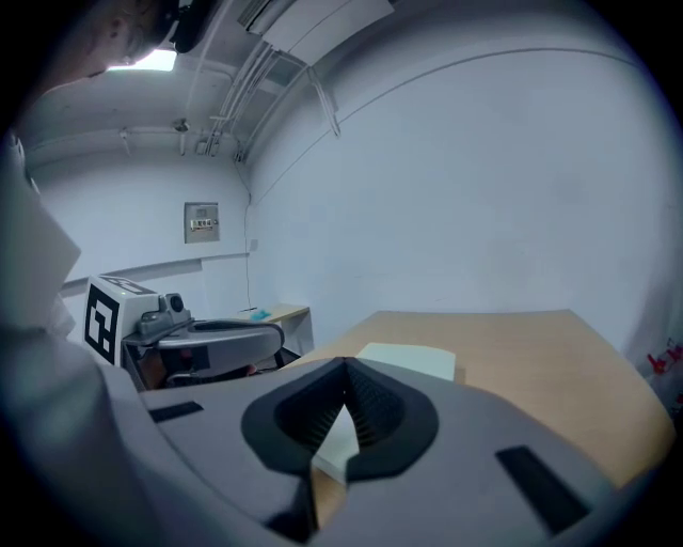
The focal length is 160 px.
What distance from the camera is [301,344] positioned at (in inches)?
65.92

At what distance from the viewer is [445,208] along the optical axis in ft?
2.179

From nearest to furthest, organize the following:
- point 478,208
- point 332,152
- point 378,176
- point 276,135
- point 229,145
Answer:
1. point 478,208
2. point 378,176
3. point 332,152
4. point 276,135
5. point 229,145

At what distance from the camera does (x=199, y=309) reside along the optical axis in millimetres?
1569

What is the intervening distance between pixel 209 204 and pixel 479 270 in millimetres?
2737

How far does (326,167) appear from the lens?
42.05 inches

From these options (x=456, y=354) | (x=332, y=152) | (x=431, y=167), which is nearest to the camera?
(x=456, y=354)

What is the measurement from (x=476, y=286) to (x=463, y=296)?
0.077 m

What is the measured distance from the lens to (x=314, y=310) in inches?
55.80

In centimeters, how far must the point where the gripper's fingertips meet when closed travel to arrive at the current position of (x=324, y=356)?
49.4

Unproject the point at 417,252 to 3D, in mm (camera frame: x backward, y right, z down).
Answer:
(-793, 391, -122)

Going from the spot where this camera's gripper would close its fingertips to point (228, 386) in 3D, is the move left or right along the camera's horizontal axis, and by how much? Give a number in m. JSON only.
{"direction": "left", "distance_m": 0.046}

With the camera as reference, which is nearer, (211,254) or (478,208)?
(478,208)

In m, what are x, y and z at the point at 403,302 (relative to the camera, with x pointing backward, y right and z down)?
(-0.884, 0.349, 0.154)

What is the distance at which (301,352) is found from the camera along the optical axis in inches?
67.47

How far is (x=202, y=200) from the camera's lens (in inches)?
61.38

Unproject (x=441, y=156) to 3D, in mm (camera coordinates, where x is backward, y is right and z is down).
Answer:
(-613, 485, -592)

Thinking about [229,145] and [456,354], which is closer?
[456,354]

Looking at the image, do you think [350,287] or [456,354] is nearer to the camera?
[456,354]

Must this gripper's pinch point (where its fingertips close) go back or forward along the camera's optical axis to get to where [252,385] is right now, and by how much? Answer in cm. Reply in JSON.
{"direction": "back", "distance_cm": 4.4}

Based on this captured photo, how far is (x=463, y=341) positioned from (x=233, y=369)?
0.642m

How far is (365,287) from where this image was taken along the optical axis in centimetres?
103.7

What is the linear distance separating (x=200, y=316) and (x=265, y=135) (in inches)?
94.57

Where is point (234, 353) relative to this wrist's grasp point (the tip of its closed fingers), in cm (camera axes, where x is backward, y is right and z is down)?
(-0.4, -8.3, 1.1)

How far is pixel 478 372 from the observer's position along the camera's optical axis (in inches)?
12.15

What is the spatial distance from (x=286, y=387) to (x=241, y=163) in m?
2.929

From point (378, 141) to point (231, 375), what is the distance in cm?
117.8
